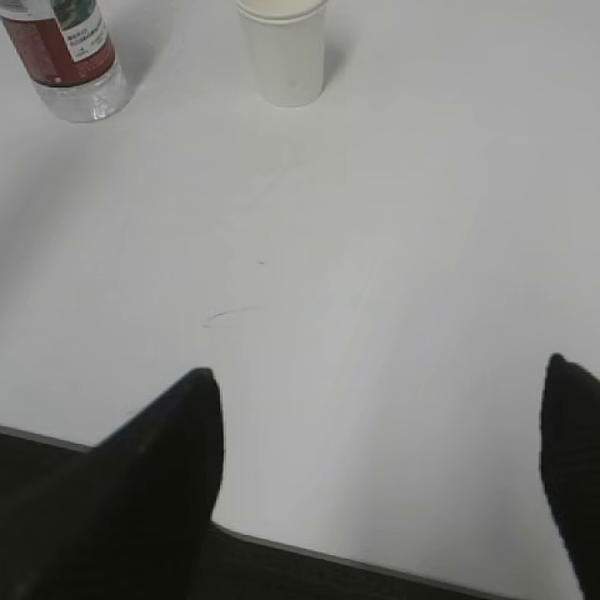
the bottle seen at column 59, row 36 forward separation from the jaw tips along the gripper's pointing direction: 36.8 cm.
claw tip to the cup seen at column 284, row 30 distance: 38.8 cm.
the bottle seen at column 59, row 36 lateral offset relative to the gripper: 21.8 cm to the left.
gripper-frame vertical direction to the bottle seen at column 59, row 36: Up.
